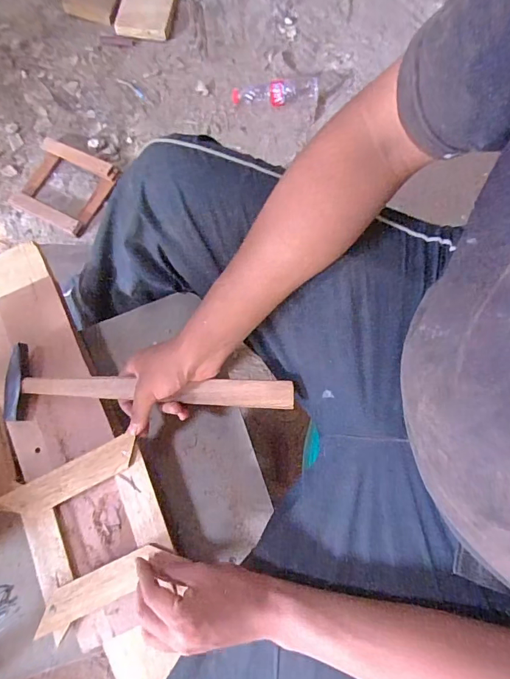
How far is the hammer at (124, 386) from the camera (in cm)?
47.8
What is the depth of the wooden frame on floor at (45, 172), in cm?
115.2
